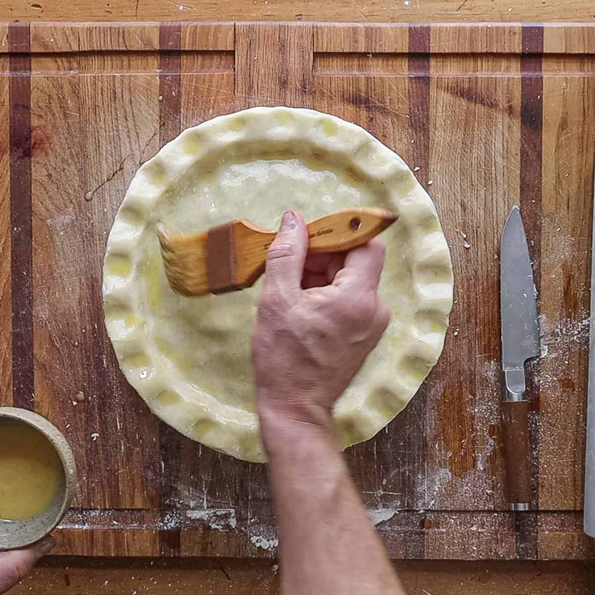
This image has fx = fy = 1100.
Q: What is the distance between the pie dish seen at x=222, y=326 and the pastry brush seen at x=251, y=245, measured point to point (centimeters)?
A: Best guess: 9.7 centimeters.
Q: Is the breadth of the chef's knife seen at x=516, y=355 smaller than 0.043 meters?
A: Yes.
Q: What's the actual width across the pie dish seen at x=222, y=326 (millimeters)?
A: It measures about 267 millimeters.
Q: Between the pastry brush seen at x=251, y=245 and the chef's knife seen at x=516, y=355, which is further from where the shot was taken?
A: The chef's knife sits farther back.
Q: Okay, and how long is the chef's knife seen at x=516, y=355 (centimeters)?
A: Approximately 24.4 centimeters.
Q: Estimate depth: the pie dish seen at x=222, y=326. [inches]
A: 32.8 inches from the camera.
